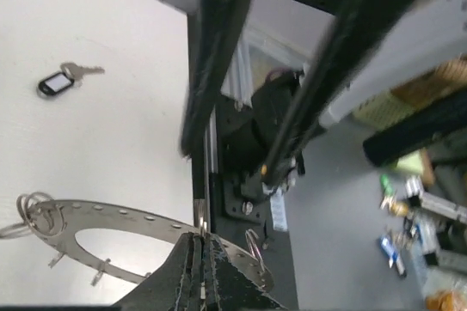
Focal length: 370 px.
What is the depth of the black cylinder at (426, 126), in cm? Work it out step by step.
Real size ≈ 6.0 cm
Edge pixels: (420, 111), (433, 141)
Size in pixels = sqrt((433 - 420)^2 + (141 - 111)^2) = 33 px
Depth = focal length * real size / size in pixels = 370 * 6.0 / 33 = 67.3 cm
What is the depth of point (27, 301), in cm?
31.7
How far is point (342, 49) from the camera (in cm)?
10.5
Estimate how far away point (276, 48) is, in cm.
71.9
